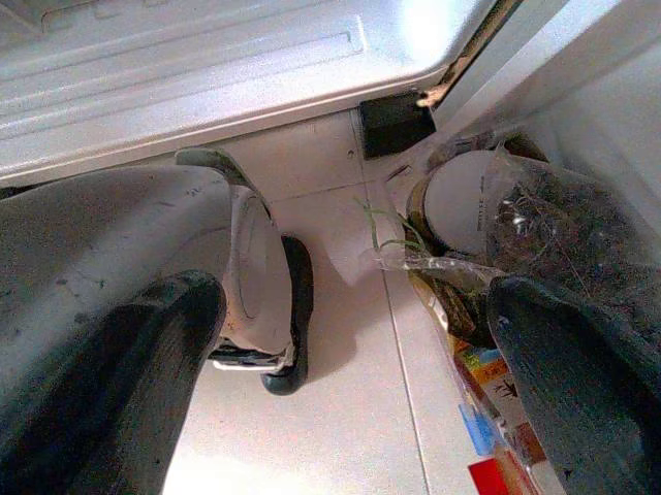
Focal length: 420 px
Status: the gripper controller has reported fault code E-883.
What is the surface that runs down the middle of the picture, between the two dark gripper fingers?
A pale tiled floor.

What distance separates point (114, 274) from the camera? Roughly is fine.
0.09 metres

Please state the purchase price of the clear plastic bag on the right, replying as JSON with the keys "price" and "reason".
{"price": null, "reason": "The price cannot be determined from the photo."}

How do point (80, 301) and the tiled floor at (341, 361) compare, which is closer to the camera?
Point (80, 301)

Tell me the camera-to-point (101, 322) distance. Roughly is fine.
0.07 metres

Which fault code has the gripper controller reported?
E-883

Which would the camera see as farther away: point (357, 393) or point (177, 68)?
Point (357, 393)

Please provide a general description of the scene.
The camera looks down at a pale tiled floor between two dark gripper fingers. A white and grey object with black parts stands on the left, and a clear plastic bag with mixed contents lies on the right. A white panel-like surface extends across the top.

